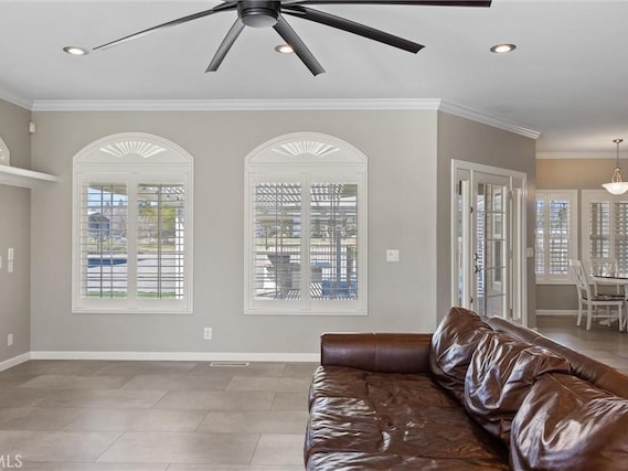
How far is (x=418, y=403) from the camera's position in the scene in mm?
2513

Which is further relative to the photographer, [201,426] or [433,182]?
[433,182]

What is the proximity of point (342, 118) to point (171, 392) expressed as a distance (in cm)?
324

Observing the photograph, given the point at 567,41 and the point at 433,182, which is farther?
the point at 433,182

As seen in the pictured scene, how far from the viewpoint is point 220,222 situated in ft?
17.1

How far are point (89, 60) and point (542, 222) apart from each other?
24.5ft

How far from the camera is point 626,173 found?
8.38m

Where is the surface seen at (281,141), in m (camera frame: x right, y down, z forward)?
(-0.35, -1.03, 5.22)

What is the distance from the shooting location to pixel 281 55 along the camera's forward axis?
12.8ft

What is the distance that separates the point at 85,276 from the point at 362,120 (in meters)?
3.47

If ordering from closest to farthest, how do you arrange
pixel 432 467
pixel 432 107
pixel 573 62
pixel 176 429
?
pixel 432 467 → pixel 176 429 → pixel 573 62 → pixel 432 107

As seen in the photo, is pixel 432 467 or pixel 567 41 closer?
pixel 432 467

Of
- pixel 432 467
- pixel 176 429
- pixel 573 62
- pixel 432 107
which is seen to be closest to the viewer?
pixel 432 467

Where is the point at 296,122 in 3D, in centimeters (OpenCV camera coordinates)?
(-19, -123, 523)

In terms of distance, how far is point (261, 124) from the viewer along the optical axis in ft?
17.2

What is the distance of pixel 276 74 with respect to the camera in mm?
4350

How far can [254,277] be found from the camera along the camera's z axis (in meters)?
5.18

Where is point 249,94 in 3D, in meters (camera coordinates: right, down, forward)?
(-0.66, -1.46, 4.94)

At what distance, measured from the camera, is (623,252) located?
27.4 feet

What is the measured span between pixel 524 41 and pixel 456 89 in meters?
1.21

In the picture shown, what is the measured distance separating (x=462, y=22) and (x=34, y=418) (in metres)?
4.17

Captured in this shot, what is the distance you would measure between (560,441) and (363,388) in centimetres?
134

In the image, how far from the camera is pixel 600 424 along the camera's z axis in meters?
1.41
